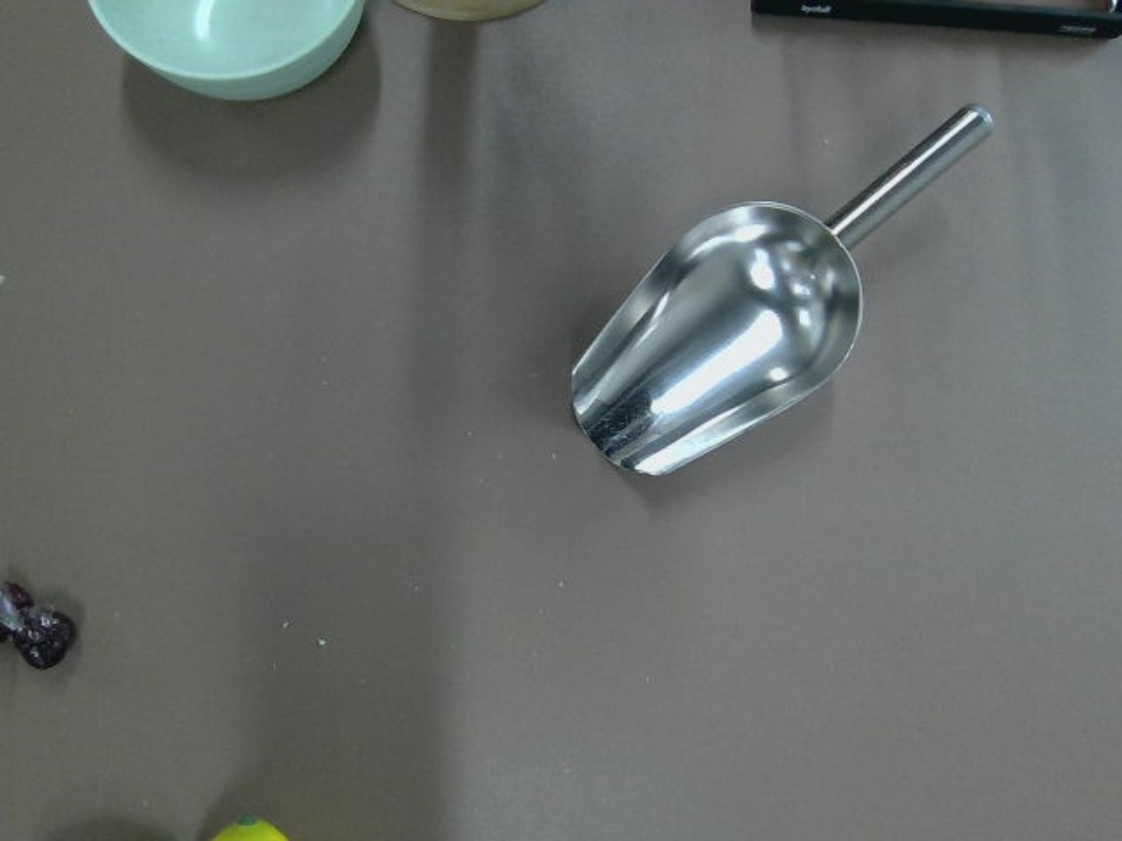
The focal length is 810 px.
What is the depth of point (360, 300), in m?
0.416
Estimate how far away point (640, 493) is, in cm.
40.5
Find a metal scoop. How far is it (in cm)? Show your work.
Position in the image: (742, 319)
Opposite edges: (747, 203), (839, 365)
Size in pixels = sqrt((839 - 747)^2 + (365 - 203)^2) = 186 px
Real size ≈ 8.8 cm
Depth = focal length * real size / size in pixels = 810 * 8.8 / 186 = 38.3 cm
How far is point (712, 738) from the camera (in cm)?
38.8
